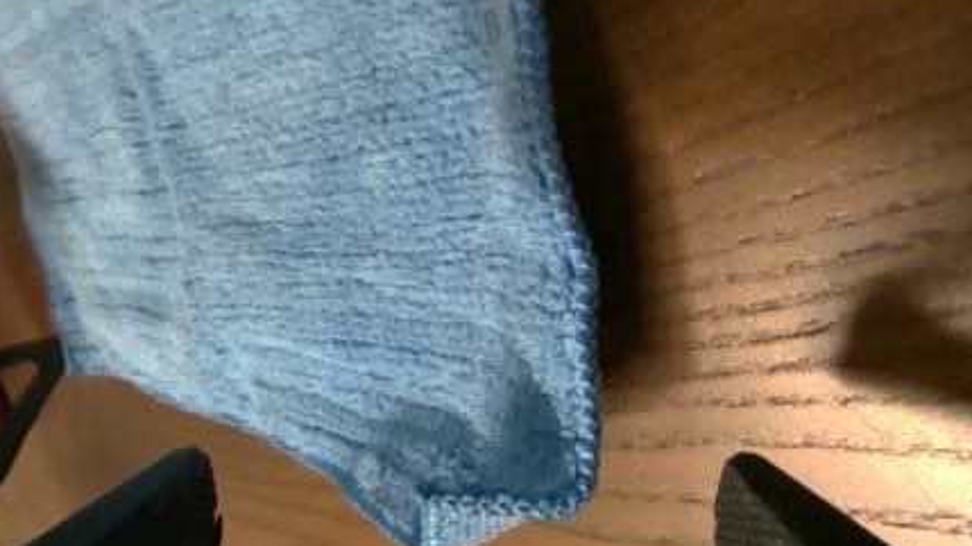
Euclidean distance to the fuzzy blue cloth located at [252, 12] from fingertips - 11.5cm.
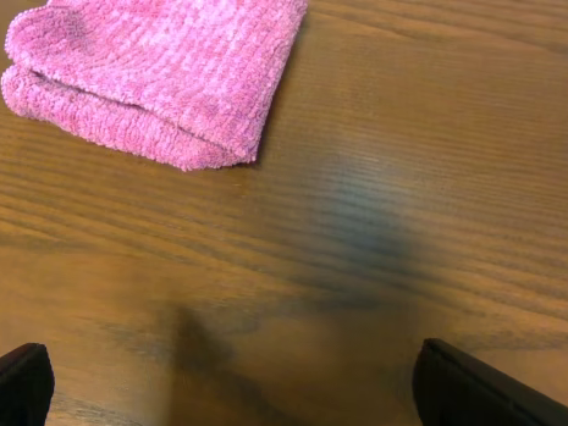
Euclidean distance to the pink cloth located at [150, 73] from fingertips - 16.8cm.
